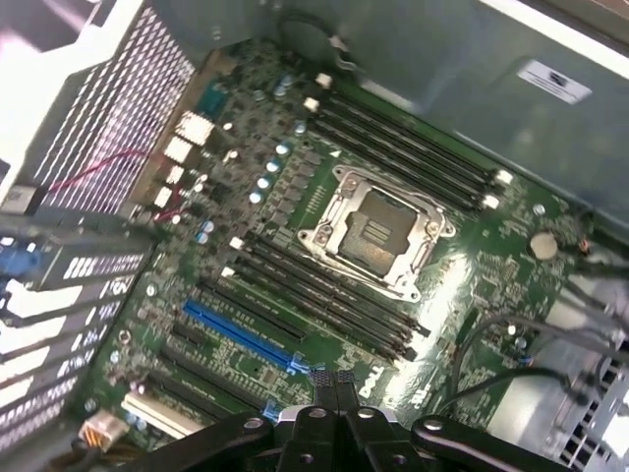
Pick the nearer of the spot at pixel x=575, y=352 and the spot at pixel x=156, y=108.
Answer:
the spot at pixel x=156, y=108
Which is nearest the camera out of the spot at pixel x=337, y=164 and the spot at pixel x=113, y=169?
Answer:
the spot at pixel x=113, y=169
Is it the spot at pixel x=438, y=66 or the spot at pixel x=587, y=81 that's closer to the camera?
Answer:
the spot at pixel x=587, y=81
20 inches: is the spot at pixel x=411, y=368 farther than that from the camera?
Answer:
no
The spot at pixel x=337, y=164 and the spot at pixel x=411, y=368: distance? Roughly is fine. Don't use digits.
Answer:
seven inches
